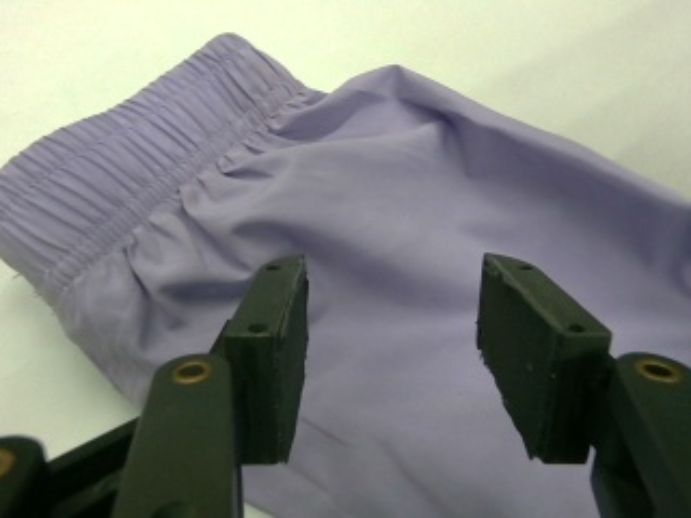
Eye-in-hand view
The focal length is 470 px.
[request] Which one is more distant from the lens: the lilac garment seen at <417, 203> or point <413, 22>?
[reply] point <413, 22>
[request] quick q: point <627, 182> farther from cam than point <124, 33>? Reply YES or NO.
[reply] NO
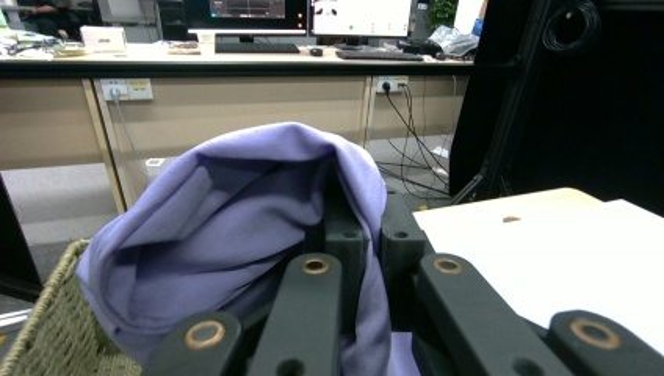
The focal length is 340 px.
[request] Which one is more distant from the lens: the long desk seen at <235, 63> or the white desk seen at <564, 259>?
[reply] long desk
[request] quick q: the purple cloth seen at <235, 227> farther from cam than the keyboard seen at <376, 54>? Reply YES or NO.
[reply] NO
